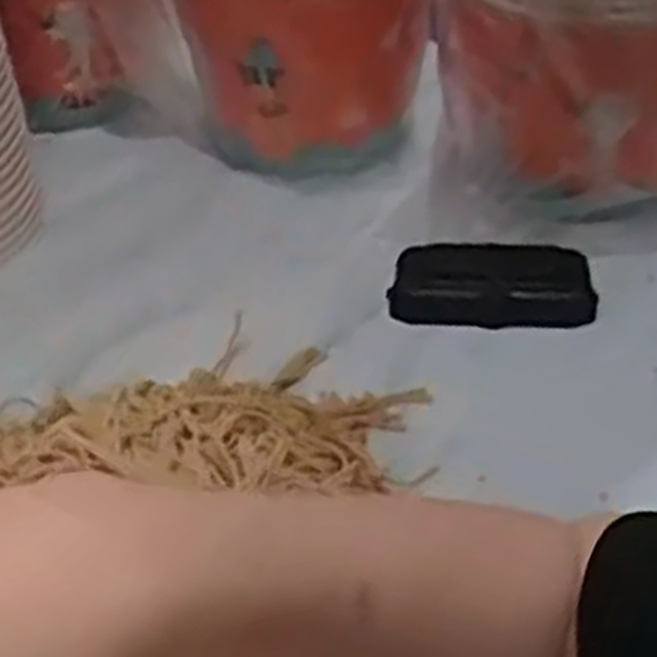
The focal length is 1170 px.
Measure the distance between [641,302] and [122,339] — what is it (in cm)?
28.4

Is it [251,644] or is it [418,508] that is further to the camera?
[418,508]

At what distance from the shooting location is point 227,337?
64.2cm

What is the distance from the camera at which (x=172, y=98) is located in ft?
2.477

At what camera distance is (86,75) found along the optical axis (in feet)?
2.495

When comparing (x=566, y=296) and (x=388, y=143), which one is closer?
(x=566, y=296)

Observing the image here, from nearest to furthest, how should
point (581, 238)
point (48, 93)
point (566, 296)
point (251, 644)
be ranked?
1. point (251, 644)
2. point (566, 296)
3. point (581, 238)
4. point (48, 93)

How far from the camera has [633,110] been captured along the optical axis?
0.638 meters

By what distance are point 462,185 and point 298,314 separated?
0.377 feet

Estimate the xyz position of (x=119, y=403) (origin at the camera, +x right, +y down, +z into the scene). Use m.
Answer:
(-0.096, 0.035, 0.545)

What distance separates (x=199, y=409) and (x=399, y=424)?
99 mm

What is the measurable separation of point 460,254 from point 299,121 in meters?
0.146

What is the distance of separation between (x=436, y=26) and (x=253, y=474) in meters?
0.314

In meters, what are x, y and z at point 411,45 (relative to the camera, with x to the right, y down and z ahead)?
(0.048, -0.161, 0.682)

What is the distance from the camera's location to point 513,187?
63.0cm

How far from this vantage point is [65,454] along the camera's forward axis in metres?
0.433

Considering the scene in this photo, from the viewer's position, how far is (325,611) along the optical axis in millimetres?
278

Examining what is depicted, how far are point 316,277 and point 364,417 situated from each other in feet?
0.404

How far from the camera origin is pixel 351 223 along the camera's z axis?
69.1 cm

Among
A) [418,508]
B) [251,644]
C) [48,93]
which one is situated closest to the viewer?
[251,644]

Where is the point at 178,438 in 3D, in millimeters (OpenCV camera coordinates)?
(-63, 46, 495)

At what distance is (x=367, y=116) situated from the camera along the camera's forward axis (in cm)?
70.5

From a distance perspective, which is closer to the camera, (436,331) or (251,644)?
(251,644)
